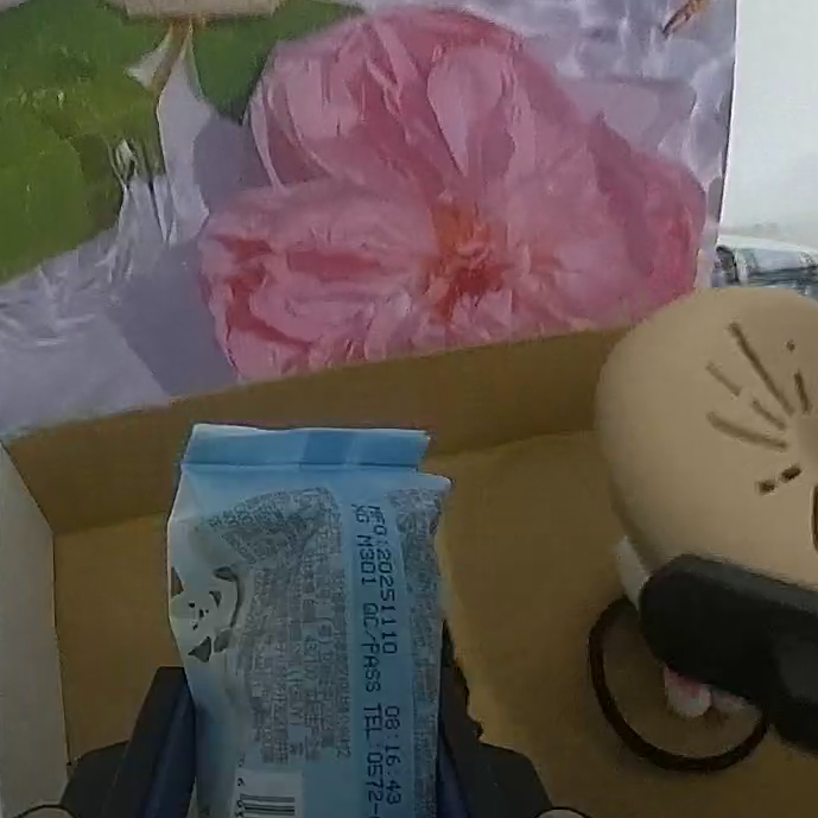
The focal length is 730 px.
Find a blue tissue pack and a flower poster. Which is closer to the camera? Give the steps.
Blue tissue pack: pixel (300, 537), depth ≈ 9.4 cm
Flower poster: pixel (228, 38), depth ≈ 16.9 cm
Depths: 9.4 < 16.9
Closer: blue tissue pack
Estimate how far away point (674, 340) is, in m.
0.106
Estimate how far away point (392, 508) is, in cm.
9.7
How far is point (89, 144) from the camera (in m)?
0.179
